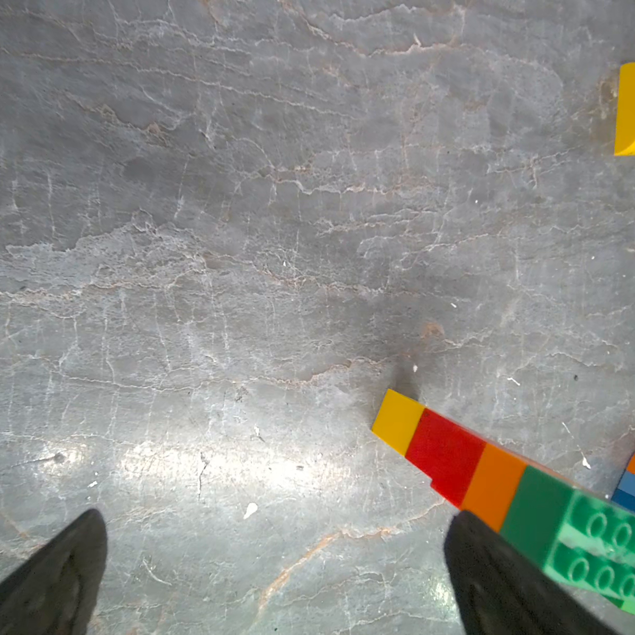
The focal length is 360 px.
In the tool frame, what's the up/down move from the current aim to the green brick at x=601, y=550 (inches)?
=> down by 1.5
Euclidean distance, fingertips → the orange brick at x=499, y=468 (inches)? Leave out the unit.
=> 4.3
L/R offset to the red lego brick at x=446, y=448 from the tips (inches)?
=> right by 3.4
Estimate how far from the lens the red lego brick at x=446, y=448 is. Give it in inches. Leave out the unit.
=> 7.3
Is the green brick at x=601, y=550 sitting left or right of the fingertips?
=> right
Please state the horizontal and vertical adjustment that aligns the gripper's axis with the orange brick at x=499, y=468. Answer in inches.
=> right by 3.7, down by 1.3
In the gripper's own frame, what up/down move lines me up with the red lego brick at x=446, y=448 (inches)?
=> down by 2.0
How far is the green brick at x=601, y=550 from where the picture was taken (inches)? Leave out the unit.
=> 5.0
